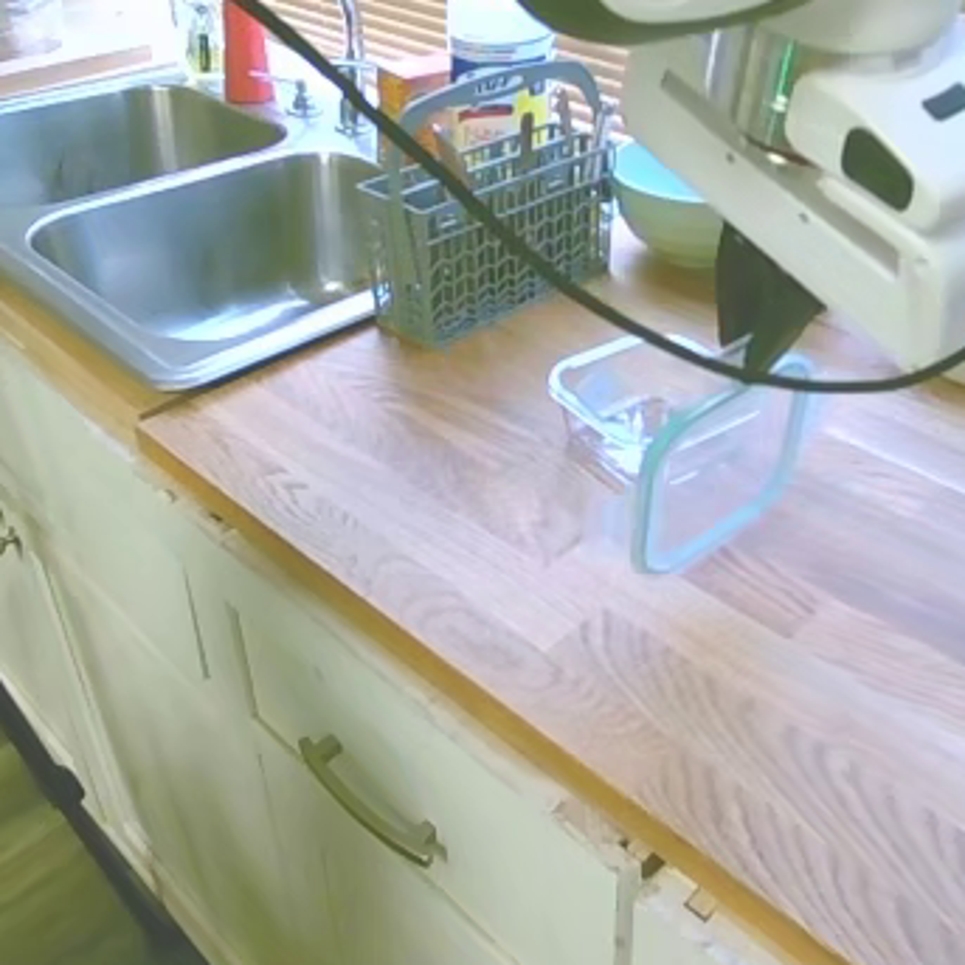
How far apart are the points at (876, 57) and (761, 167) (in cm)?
9.2
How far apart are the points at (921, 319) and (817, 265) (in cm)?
5.5
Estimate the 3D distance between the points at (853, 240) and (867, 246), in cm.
0.6
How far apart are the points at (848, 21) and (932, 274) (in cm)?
9.4
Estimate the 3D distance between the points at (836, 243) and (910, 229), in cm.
5.2
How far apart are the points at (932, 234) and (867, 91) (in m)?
0.06
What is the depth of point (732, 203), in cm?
49.0
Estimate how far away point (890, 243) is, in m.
0.42
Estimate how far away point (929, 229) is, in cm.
38.3
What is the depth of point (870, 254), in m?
0.43
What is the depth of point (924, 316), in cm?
41.7
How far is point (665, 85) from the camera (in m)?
0.49
